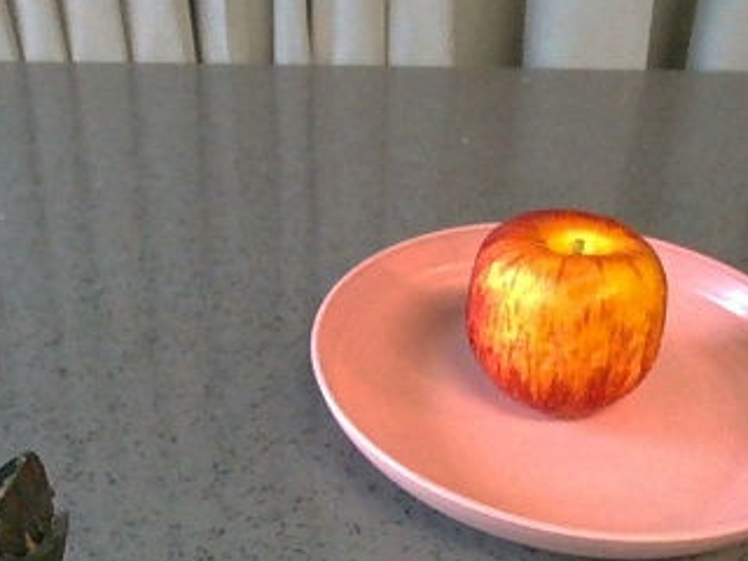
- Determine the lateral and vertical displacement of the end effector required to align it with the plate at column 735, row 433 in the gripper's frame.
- You'd move 5.2 inches to the right and 5.8 inches down.
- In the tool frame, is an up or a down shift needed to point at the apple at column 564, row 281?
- For pointing at the apple at column 564, row 281, the required vertical shift in the gripper's own frame is down.
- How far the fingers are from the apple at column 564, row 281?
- It's 8.6 inches.
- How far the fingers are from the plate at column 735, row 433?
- It's 10.5 inches.
